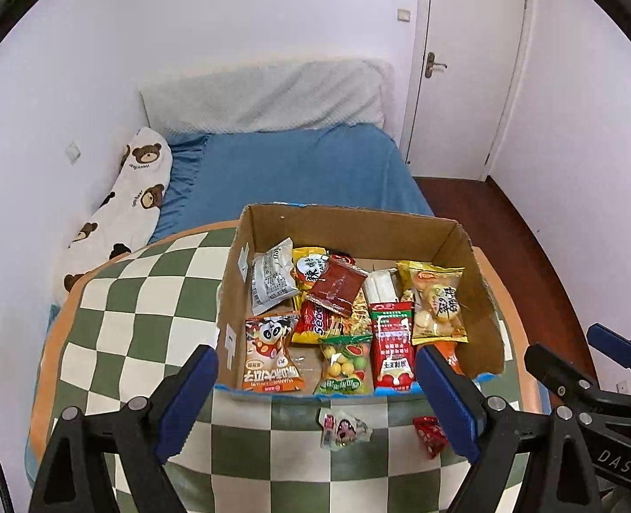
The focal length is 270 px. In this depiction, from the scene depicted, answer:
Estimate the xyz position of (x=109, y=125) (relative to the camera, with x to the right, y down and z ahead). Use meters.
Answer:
(-1.078, -0.705, 0.987)

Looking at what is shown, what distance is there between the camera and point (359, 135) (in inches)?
56.66

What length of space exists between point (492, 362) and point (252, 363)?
1.015 feet

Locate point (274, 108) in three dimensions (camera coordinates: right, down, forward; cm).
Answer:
(-24.2, -89.2, 144.4)

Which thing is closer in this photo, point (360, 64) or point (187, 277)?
point (187, 277)

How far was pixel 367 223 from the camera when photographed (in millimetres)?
395

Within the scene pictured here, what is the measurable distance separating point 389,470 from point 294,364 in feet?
0.66

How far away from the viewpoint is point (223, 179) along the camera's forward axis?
1196 mm

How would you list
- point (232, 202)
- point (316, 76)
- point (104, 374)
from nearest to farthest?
point (104, 374) → point (232, 202) → point (316, 76)

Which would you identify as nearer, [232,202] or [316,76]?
[232,202]

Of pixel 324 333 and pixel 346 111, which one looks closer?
pixel 324 333

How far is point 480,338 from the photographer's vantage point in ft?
1.01

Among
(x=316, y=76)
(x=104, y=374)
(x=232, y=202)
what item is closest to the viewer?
(x=104, y=374)

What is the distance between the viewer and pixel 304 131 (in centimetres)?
147.8

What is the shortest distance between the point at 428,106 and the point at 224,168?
1.39 m

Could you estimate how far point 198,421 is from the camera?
0.920 ft

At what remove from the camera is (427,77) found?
1.36 meters

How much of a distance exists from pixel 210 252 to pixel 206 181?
892 millimetres

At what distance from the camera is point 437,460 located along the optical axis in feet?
0.87

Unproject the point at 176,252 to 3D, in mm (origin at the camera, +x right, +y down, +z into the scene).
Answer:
(-260, -11, 458)

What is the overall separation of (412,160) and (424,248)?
1.71 meters

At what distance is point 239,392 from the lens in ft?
0.76

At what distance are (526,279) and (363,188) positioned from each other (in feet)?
4.17
